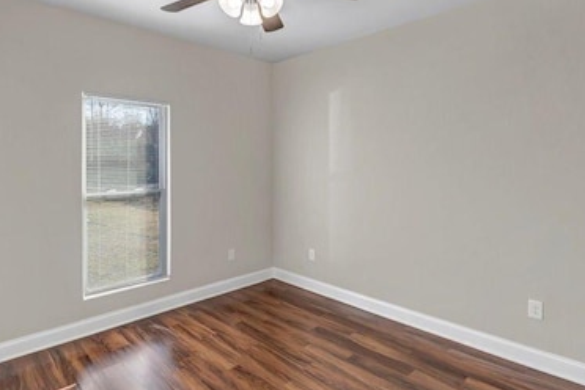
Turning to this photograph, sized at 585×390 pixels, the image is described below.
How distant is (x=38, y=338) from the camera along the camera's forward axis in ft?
9.52

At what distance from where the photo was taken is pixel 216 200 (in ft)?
13.1

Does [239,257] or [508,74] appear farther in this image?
[239,257]

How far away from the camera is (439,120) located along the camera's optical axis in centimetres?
300

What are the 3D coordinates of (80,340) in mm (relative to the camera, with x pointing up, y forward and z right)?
(-1118, 3090, -1663)

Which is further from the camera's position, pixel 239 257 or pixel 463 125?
pixel 239 257

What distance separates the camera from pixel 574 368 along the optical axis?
252 centimetres

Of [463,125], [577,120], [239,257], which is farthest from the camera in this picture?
[239,257]

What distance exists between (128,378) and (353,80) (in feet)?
9.82

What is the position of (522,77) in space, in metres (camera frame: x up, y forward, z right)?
(0.81, 2.54, 1.57)

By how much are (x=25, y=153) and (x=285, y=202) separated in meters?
2.53

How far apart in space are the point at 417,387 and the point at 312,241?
1.88 m

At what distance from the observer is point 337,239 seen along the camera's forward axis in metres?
3.88

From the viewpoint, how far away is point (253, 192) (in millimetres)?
4358

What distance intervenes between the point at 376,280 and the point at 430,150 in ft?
4.25

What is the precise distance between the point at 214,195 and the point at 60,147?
1511mm

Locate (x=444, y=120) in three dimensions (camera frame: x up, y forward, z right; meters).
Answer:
(0.61, 2.97, 1.20)

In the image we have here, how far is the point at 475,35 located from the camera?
273 centimetres

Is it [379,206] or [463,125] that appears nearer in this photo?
[463,125]

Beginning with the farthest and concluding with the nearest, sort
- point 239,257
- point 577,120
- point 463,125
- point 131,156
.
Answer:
point 239,257, point 131,156, point 463,125, point 577,120

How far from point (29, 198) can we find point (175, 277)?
1.45m

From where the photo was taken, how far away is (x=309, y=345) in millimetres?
3018

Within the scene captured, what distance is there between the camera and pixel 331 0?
263cm
